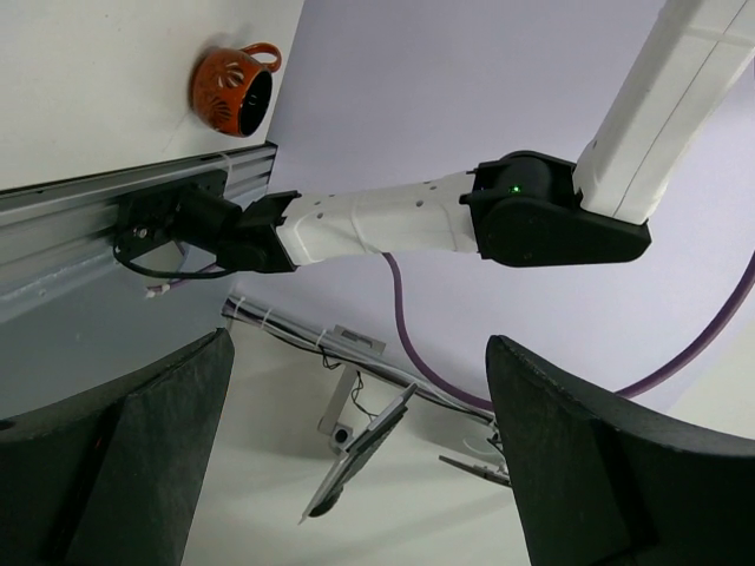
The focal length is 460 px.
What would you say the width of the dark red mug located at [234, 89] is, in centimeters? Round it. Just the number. 9
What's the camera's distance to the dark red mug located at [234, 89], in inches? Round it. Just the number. 17
